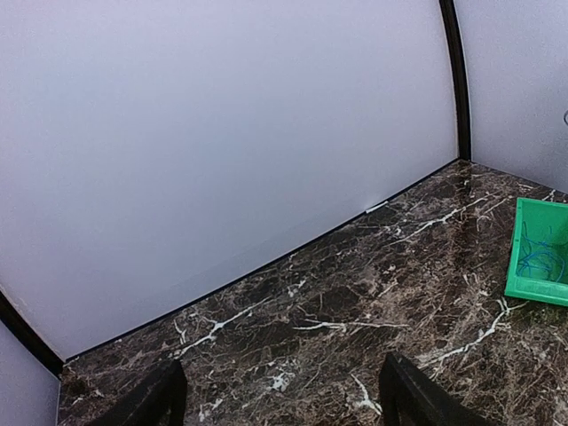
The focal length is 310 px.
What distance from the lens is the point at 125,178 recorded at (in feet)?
1.51

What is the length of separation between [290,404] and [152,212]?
37.3 cm

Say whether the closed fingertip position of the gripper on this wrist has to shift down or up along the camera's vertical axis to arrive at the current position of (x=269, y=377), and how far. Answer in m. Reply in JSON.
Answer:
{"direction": "down", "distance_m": 0.168}

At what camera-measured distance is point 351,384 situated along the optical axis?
33.1cm

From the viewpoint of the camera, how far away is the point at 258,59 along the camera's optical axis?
1.583 feet

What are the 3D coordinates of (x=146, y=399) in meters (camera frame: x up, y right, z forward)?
(-0.049, -0.035, 0.066)

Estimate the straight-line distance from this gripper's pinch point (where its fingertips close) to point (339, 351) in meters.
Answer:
0.33

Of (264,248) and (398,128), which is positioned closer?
(264,248)

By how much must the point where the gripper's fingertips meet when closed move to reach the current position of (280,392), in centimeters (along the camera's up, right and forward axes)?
(-17.7, 0.2, 25.7)

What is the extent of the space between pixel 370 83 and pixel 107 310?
710 millimetres

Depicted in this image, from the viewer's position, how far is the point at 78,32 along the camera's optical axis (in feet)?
1.13

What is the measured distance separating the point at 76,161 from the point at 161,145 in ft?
0.48

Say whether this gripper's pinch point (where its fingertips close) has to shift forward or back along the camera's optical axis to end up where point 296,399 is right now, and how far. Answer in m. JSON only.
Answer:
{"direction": "forward", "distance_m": 0.242}

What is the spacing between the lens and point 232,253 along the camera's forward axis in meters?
0.59

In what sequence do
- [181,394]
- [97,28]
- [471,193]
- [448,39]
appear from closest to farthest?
[181,394] < [97,28] < [471,193] < [448,39]

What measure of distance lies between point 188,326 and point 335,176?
1.364 ft

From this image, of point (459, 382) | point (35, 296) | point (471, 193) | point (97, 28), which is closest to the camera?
point (459, 382)

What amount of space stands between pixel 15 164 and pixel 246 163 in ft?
1.35

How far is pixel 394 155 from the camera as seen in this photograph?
67.9 cm

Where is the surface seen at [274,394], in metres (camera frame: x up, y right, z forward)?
(-0.233, -0.003, 0.348)

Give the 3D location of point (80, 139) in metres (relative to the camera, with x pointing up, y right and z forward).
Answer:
(0.118, -0.313, 0.406)

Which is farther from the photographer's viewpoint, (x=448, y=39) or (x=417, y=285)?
(x=448, y=39)

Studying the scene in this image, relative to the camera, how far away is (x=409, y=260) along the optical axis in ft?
1.60

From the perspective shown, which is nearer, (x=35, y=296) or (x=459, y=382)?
(x=459, y=382)

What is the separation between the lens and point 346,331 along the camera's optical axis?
407 millimetres

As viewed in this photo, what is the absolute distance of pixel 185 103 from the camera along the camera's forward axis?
18.13 inches

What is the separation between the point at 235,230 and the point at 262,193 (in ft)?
0.28
